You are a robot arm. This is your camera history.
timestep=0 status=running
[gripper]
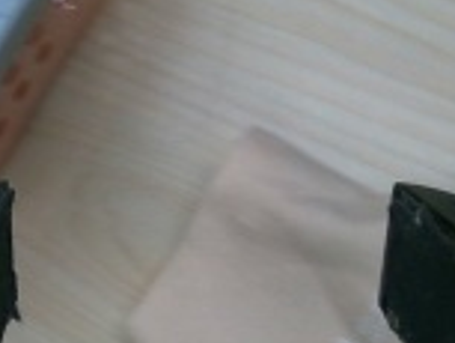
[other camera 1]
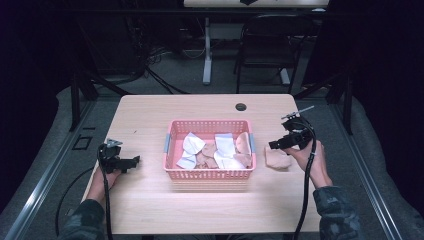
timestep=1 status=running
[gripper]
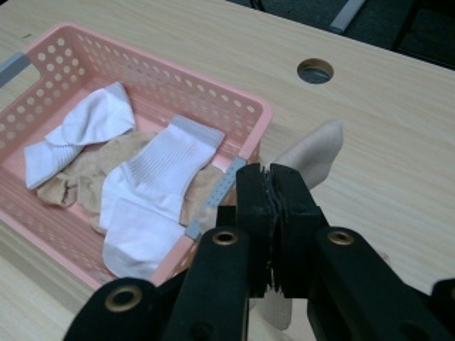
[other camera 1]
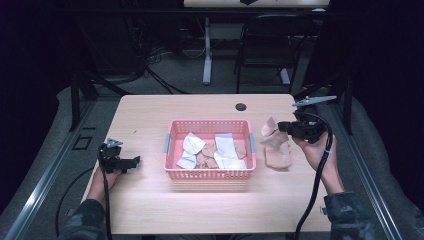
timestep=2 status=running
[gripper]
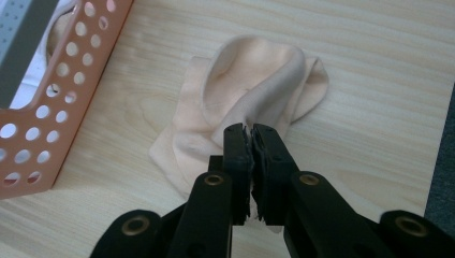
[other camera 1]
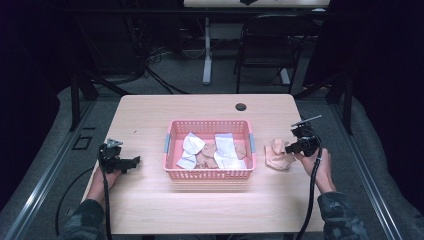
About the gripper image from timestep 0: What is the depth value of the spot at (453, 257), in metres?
About 0.086m.
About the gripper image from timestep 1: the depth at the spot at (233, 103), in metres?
I'd estimate 0.314m.
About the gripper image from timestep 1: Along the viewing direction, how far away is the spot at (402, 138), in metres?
It's 0.354m away.
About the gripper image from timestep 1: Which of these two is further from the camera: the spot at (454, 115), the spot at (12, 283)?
The spot at (454, 115), by depth.
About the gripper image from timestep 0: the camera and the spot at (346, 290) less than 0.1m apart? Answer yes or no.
no
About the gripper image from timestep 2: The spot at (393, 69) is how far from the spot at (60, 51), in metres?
roughly 0.227m
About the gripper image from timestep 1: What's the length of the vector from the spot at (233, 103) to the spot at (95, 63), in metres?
roughly 0.216m
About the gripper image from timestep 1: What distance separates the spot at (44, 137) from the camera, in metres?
Maybe 0.375m.
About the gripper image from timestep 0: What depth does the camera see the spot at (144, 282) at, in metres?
About 0.217m from the camera.
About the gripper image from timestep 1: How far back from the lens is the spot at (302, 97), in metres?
Around 0.396m.
